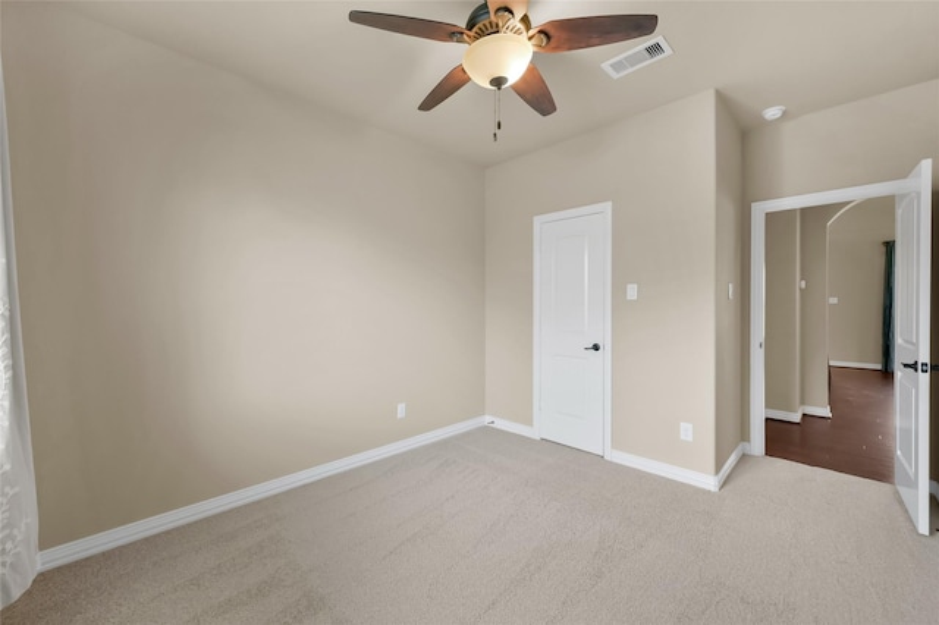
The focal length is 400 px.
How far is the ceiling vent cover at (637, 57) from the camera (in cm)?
232.2
